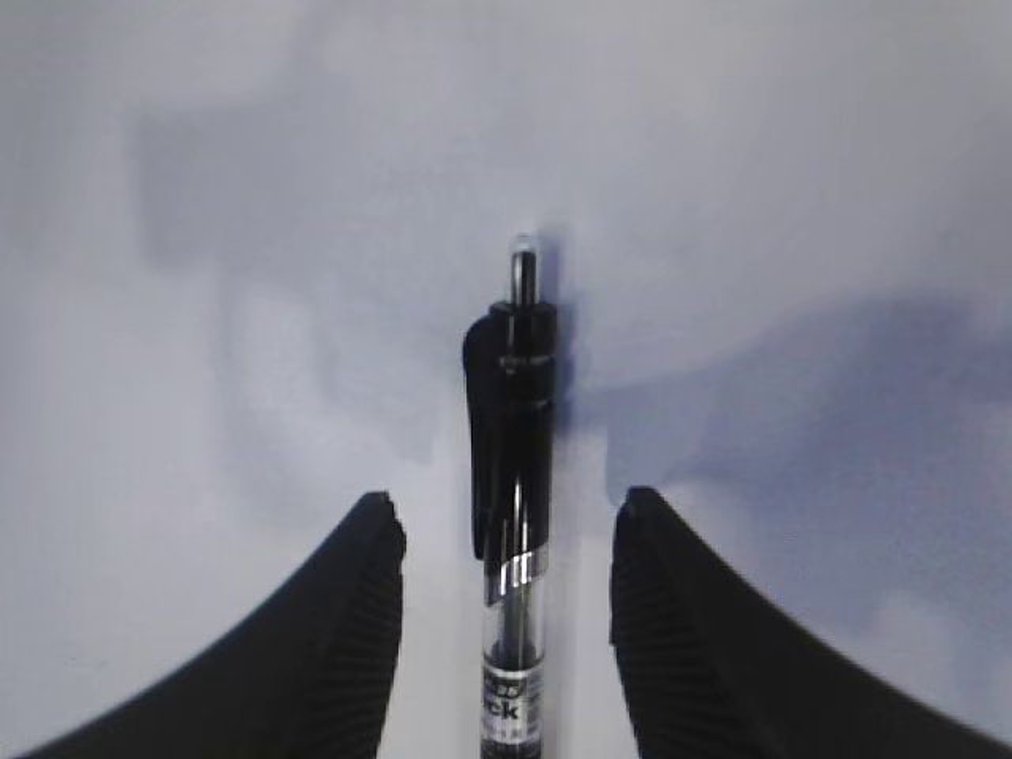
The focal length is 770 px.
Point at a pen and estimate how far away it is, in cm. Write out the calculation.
Pixel: (513, 521)
Endpoints: (471, 496), (550, 498)
Size in the image = sqrt((550 - 471)**2 + (498 - 496)**2) = 79 px
Real size ~ 1.4 cm
Distance = focal length * real size / size in the image = 770 * 1.4 / 79 = 13.6 cm
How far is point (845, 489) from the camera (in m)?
0.128
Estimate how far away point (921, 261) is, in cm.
11.7
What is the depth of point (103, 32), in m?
0.141
